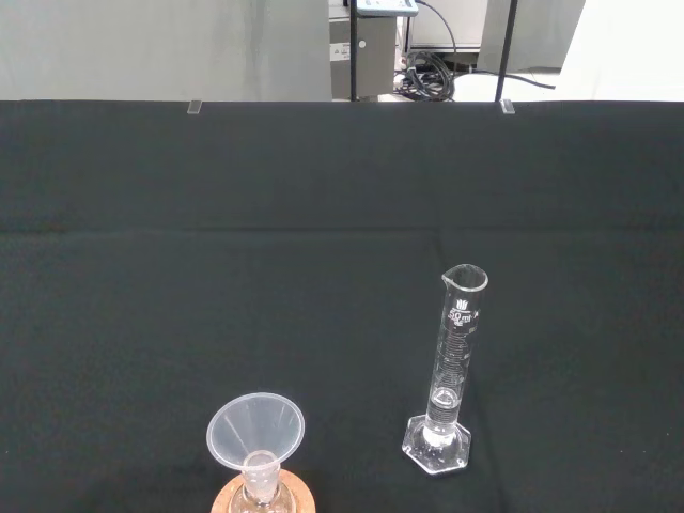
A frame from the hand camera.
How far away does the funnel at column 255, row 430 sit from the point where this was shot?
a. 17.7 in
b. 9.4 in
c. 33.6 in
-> a.
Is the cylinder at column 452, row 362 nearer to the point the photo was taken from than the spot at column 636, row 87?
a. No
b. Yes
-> b.
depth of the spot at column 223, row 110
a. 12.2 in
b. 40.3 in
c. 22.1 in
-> b.
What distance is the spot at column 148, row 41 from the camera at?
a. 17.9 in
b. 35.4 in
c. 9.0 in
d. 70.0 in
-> d.
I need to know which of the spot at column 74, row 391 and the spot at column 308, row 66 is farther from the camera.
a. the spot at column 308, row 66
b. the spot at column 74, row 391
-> a.
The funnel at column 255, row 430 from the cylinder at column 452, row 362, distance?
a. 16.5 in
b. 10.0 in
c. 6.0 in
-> c.
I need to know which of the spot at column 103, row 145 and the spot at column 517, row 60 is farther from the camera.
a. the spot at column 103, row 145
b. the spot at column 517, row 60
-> b.
